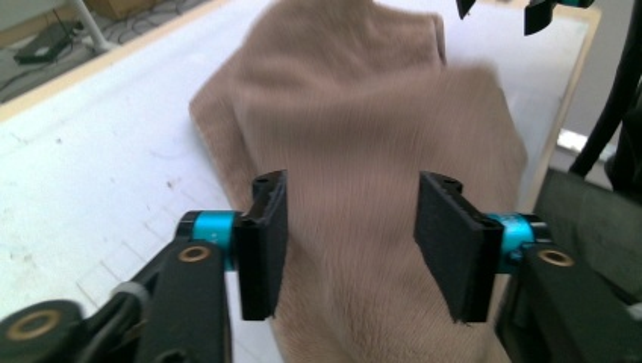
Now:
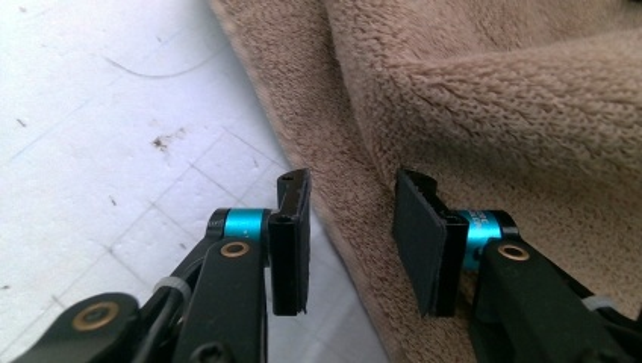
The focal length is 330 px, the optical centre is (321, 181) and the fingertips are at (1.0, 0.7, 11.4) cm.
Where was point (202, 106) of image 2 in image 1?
[190, 169]
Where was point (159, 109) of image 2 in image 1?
[171, 171]
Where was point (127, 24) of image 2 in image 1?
[160, 135]
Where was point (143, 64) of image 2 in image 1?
[165, 152]
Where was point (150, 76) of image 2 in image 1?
[169, 157]
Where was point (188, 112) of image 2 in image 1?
[184, 172]
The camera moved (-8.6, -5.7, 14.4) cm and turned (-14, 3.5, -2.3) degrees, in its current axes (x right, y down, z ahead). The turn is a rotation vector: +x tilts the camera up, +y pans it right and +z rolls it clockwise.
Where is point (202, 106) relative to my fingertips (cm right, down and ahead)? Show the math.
Match in image 1: (190, 169)
Lens distortion: small
Corrected for the turn = (190, 169) rotated by (14, -3.5, 2.3) degrees = (162, 78)
Shift in x = 162 - 202 = -40 px
Pixels from centre = 162 - 321 = -159 px
Depth = (focal length * move right - pixels from centre * move ahead) / shift = (330 * (-8.6) - (-159) * 14.4) / (-40) = (-2838 - (-2289.6)) / (-40) = -548.4 / (-40) = 13.7 cm
Right of the camera = (x - centre x) * depth / focal length = (202 - 321) * 13.7 / 330 = -4.9 cm
Down from the camera = (y - centre y) * depth / focal length = (106 - 181) * 13.7 / 330 = -3.1 cm
From the fingertips = (right, down, depth) - fingertips = (-4.9, -3.1, 13.7) - (1.0, 0.7, 11.4) = (-5.9, -3.8, 2.3) cm
If I closed now, would that point be between the fingertips? no
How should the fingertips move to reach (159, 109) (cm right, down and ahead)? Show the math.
Match in image 1: (171, 171)
Lens distortion: small
Corrected for the turn = (171, 171) rotated by (14, -3.5, 2.3) degrees = (141, 79)
Shift in y = 79 - 109 = -30 px
Pixels from centre = 79 - 181 = -102 px
Depth = (focal length * move down - pixels from centre * move ahead) / shift = (330 * (-5.7) - (-102) * 14.4) / (-30) = (-1881 - (-1468.8)) / (-30) = -412.2 / (-30) = 13.7 cm
Right of the camera = (x - centre x) * depth / focal length = (159 - 321) * 13.7 / 330 = -6.7 cm
Down from the camera = (y - centre y) * depth / focal length = (109 - 181) * 13.7 / 330 = -3.0 cm
From the fingertips = (right, down, depth) - fingertips = (-6.7, -3.0, 13.7) - (1.0, 0.7, 11.4) = (-7.7, -3.7, 2.3) cm
If I closed now, would that point be between the fingertips? no
